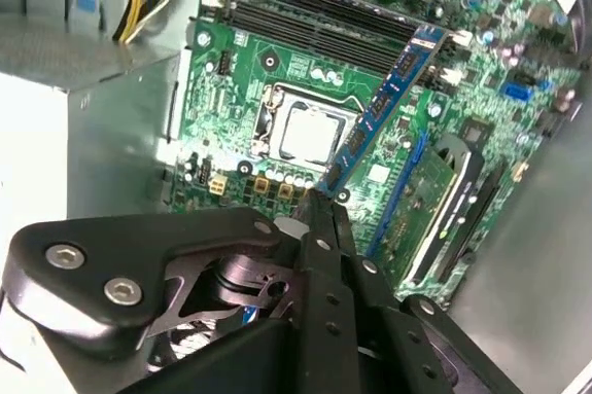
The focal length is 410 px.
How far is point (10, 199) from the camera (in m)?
0.156
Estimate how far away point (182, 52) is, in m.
0.269
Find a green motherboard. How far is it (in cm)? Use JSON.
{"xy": [286, 72], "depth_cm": 26.4}
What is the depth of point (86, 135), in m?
0.160
